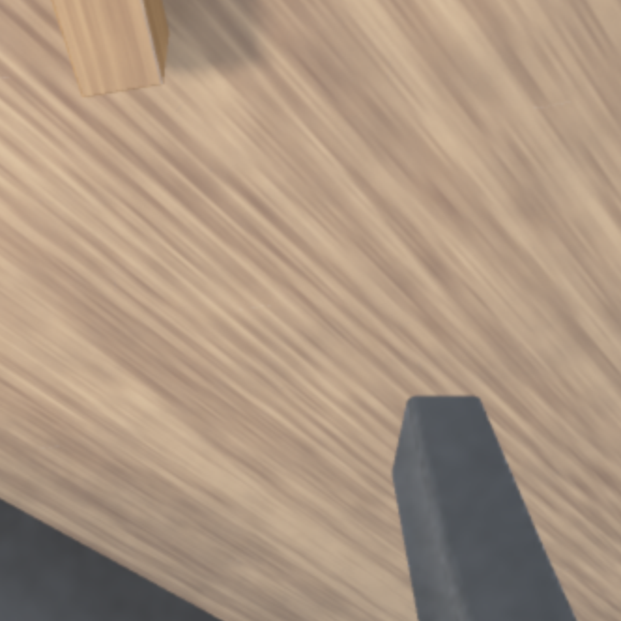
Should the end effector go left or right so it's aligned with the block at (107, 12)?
Hmm, left.
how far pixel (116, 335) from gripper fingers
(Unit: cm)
41.2cm.
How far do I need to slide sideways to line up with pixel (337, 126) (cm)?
Close to 6.2cm right.
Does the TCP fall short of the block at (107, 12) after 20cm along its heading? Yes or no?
Yes.
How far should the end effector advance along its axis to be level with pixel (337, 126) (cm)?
31.0cm or so.
